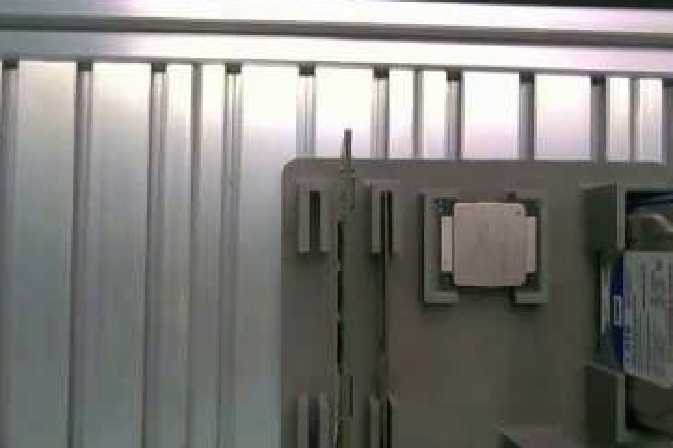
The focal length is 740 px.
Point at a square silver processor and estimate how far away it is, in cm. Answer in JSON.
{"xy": [489, 231], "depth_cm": 37.4}
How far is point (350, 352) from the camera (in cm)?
38.2
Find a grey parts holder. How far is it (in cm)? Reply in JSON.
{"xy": [486, 361], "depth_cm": 38.6}
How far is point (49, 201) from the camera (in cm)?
38.9
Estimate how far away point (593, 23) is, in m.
0.40
